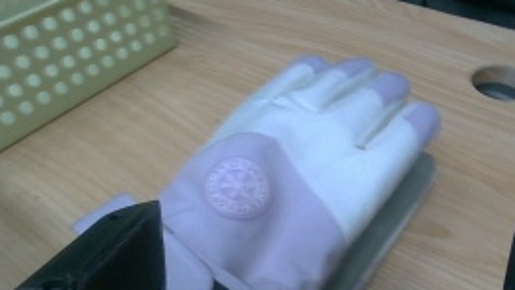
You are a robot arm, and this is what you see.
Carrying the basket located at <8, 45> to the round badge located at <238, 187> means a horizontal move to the right in the frame.
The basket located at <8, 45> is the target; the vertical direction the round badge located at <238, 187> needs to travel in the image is up.
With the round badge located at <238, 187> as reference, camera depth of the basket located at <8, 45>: farther.
